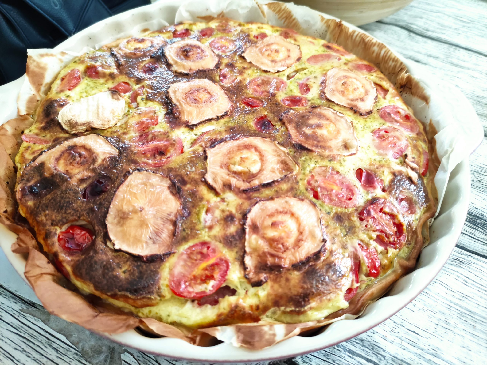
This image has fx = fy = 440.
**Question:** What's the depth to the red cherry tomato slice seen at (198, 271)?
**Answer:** The red cherry tomato slice seen at (198, 271) sits about 0.230 m away.

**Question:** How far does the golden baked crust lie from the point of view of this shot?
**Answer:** Roughly 0.268 m.

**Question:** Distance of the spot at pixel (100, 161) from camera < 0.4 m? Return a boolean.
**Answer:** true

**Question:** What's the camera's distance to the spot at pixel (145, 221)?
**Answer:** The spot at pixel (145, 221) sits about 0.233 m away.

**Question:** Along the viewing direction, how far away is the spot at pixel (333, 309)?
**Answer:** The depth is 0.232 m.

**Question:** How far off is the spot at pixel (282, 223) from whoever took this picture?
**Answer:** Estimated at 0.236 m.

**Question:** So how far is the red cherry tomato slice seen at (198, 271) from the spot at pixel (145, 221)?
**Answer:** Just about 0.039 m.

